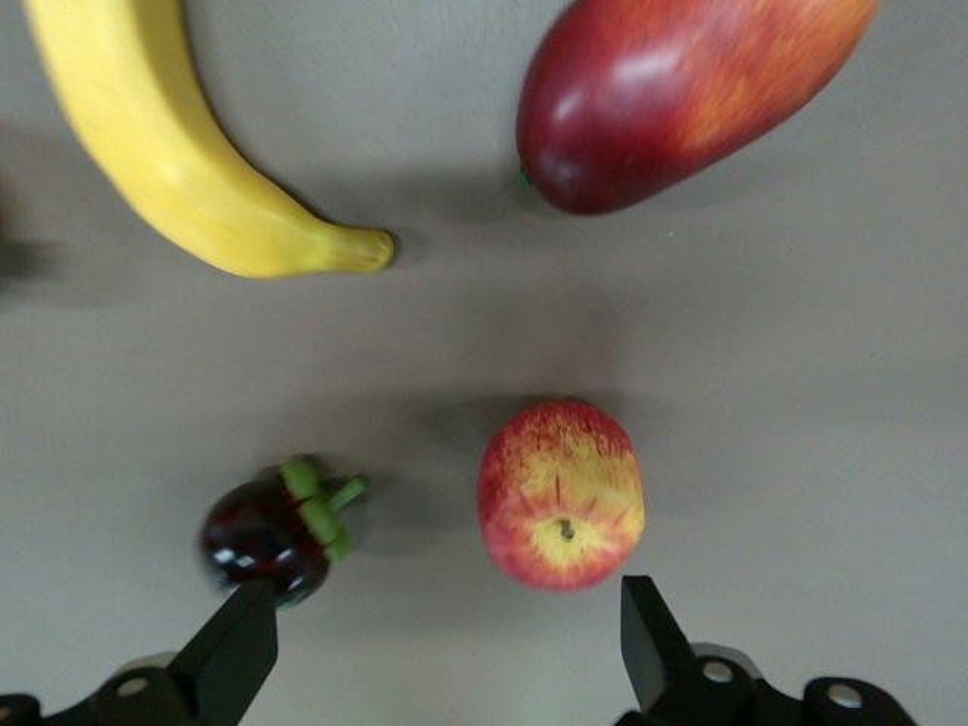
The horizontal direction the banana must move in the image to reach the apple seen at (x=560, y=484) is right.
best vertical move in the frame to get away from the banana: down
The way the apple must go, vertically in the frame, to land at the banana is up.
